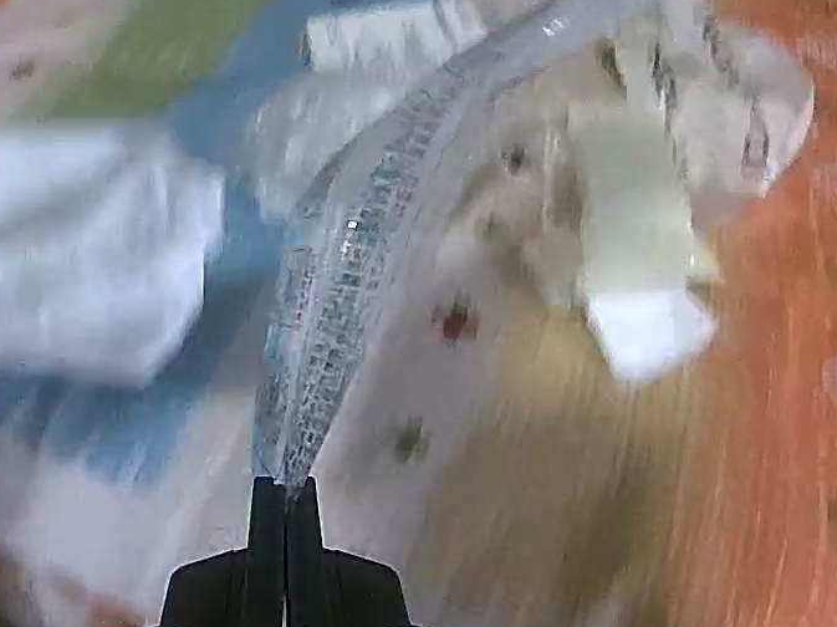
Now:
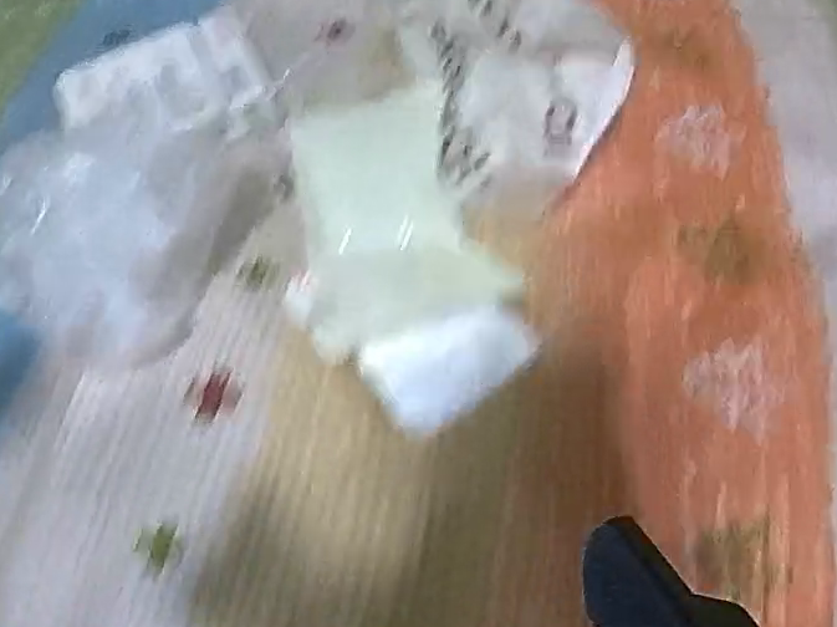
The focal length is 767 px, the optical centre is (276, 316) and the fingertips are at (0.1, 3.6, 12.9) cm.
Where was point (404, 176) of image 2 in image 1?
[647, 171]
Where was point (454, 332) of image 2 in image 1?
[658, 306]
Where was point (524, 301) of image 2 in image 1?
[707, 292]
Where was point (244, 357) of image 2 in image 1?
[480, 297]
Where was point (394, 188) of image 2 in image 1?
[640, 179]
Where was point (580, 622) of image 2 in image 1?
[742, 551]
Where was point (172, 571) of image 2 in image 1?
[417, 461]
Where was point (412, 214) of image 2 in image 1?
[655, 204]
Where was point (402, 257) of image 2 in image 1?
[644, 237]
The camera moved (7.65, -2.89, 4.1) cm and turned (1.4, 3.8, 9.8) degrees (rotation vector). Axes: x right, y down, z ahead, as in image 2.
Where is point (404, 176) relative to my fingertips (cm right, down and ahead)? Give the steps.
In image 1: (647, 171)
Lens distortion: too large to triangulate
Depth by eye ≈ 23.7 cm
Right of the camera ≈ 4.1 cm
Down from the camera ≈ -4.4 cm
Offset = (right, down, depth) - fingertips = (4.1, -4.4, 23.7) - (0.1, 3.6, 12.9) = (4.0, -8.0, 10.8) cm
If I closed now, would that point be between the fingertips? no
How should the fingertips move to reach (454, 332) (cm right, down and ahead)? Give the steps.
In image 1: (658, 306)
Lens distortion: too large to triangulate
Depth by eye ≈ 26.8 cm
Right of the camera ≈ 6.4 cm
Down from the camera ≈ 0.6 cm
Offset = (right, down, depth) - fingertips = (6.4, 0.6, 26.8) - (0.1, 3.6, 12.9) = (6.3, -3.0, 13.9) cm
If I closed now, would that point be between the fingertips? no
